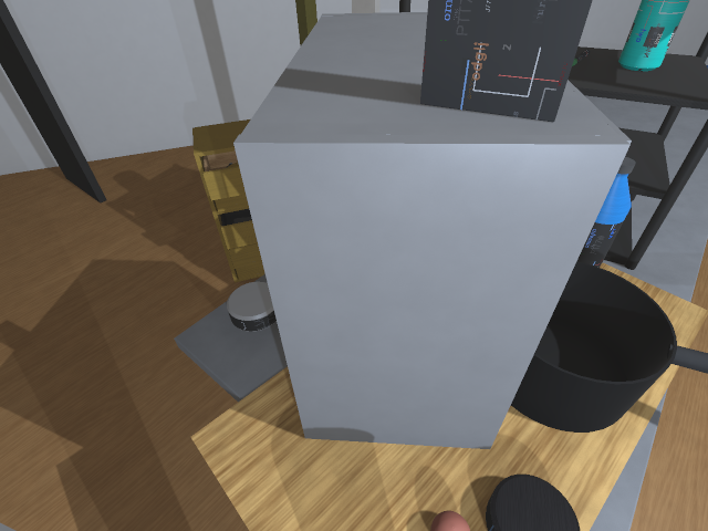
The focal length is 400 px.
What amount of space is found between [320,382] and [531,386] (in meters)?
0.256

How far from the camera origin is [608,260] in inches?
28.63

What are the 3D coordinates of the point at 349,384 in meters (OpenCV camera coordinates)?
(-0.005, 0.122, 0.405)

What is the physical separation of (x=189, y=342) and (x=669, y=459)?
4.506 ft

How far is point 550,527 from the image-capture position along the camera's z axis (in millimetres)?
388

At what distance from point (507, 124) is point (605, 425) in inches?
16.85

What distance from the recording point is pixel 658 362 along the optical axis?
46.9cm

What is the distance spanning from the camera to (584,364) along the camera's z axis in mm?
559

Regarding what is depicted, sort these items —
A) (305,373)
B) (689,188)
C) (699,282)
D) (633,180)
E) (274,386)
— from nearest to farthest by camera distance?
(305,373) < (274,386) < (633,180) < (689,188) < (699,282)

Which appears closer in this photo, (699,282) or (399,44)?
(399,44)

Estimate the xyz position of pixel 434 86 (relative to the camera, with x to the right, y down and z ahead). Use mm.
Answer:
(54, -120, 265)

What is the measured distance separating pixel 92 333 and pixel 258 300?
1314 millimetres

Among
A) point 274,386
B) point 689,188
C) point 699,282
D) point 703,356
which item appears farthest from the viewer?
point 699,282

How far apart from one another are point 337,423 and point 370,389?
0.278 feet

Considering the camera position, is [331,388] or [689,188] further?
[689,188]

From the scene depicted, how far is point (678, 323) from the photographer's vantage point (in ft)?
2.014

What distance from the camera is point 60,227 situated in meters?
2.133

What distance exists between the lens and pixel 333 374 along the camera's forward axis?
0.395 metres

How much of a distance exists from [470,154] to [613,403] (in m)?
0.375

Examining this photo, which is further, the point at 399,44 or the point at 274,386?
the point at 274,386

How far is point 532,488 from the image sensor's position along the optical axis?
1.358 feet

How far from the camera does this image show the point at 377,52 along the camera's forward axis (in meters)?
0.383

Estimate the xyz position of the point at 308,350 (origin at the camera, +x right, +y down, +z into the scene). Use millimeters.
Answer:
(-43, 79, 371)
